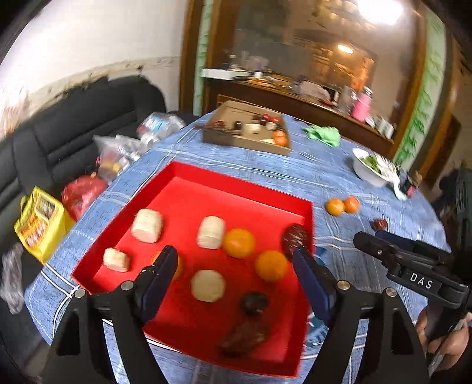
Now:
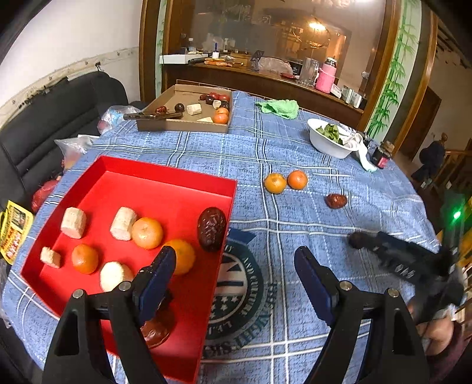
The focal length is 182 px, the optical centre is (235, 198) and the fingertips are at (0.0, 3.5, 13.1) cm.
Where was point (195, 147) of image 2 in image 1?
[261, 166]
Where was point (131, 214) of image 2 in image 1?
[222, 224]
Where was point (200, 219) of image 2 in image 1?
[285, 233]
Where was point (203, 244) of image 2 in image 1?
[291, 256]
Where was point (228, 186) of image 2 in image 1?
[304, 206]
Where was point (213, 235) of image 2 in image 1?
[301, 249]
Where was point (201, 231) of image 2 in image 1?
[289, 244]
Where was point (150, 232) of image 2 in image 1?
[246, 243]
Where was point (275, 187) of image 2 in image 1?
[336, 210]
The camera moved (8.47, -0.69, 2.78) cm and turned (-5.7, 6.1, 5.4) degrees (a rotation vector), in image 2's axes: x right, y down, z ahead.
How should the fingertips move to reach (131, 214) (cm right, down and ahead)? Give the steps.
In image 1: (222, 224)
Lens distortion: too large to triangulate
Estimated depth ≈ 18.6 cm
Right of the camera ≈ -12.2 cm
Down from the camera ≈ 1.9 cm
From the fingertips = (right, down, depth) - fingertips = (-12.2, 1.9, 18.6) - (0.0, 3.5, 13.1) = (-12.2, -1.6, 5.5) cm
Would closing now pinch that exact spot? no
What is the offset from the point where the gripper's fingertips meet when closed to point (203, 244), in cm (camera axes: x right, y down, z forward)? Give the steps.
In image 1: (291, 256)
Lens distortion: too large to triangulate
Estimated depth ≈ 18.8 cm
Right of the camera ≈ -3.4 cm
Down from the camera ≈ 4.9 cm
From the fingertips = (right, down, depth) - fingertips = (-3.4, 4.9, 18.8) - (0.0, 3.5, 13.1) = (-3.4, 1.4, 5.7) cm
Would closing now pinch that exact spot? no
